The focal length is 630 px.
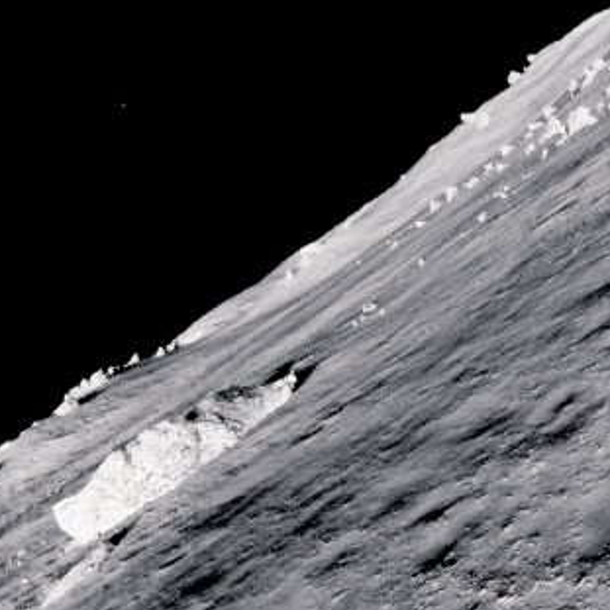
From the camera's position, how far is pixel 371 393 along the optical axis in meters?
15.8

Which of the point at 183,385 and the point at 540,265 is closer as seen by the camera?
the point at 540,265

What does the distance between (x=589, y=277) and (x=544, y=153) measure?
34.3 metres

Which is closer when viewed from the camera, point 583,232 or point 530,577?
point 530,577

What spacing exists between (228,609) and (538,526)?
5324mm

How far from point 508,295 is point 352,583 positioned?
31.1 feet

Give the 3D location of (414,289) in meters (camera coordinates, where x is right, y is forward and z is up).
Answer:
(5.17, 28.43, 0.68)

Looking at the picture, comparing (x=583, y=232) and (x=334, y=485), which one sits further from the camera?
(x=583, y=232)

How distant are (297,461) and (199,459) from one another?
8.81 m

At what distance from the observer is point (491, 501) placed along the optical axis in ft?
22.9

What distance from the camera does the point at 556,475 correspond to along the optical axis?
21.4 ft

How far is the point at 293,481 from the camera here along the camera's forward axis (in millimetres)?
13422

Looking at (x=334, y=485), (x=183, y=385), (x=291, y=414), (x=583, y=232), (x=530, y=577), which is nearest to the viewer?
(x=530, y=577)

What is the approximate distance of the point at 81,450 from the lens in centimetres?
7121

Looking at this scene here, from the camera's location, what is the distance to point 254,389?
26.2 metres

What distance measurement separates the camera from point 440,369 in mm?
13382

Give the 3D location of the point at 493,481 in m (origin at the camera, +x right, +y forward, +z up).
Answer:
(2.32, 7.37, -2.15)

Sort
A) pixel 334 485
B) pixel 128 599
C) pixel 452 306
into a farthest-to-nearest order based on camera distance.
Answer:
pixel 452 306, pixel 128 599, pixel 334 485

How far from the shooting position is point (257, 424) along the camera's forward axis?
76.5 ft

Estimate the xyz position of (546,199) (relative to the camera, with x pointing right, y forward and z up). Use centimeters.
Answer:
(987, 2471, 426)

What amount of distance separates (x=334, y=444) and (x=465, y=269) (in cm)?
1148

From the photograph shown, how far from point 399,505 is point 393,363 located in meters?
8.85

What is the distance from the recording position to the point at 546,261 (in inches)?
604
